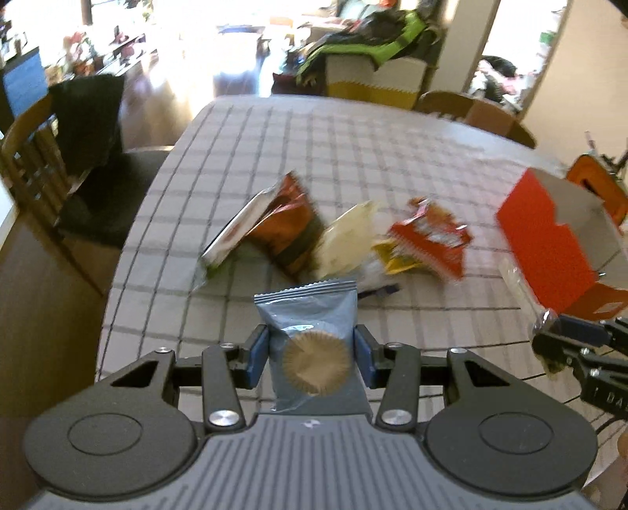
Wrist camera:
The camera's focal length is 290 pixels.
Query: How far is the blue-grey cookie pouch located at 310,314 from where the picture was taken, in centimeters? A rough figure will do. Reply in plain English.
Result: Estimated at 15 cm.
Query: Hey, which is nearer the camera, the checked tablecloth located at 353,164 or the brown chip bag located at 287,231? Reply in plain English.
Result: The brown chip bag is closest.
Query: How much distance separates the camera from the silver-backed bag located at 236,231, in centimeters? A rough figure will do. Reply in plain English.
Result: 27 cm from the camera.
Query: Guess how far the cream bag located at 345,239 is from the lens. Give it in centimeters. A rough figure will do. Reply in plain English.
Result: About 25 cm from the camera.
Query: how far behind point 282,308, depth-wise, is the red cardboard box located at 550,250, in centimeters? A rough figure will do. Reply in plain English.
Result: 14 cm farther.
Query: Estimate the depth separation of point 434,93 relative to the red chip bag located at 432,239. Give it in centimeters. A rough figure will do. Reply in plain English.
Result: Estimated 38 cm.
Query: Depth of point 161,137 from the viewer, in centimeters? A rough figure will do. Reply in plain English.
Result: The depth is 176 cm.
Query: How far away from the viewer does point 344,65 sit, in centimeters? A rough figure will do. Reply in plain English.
Result: The depth is 156 cm.
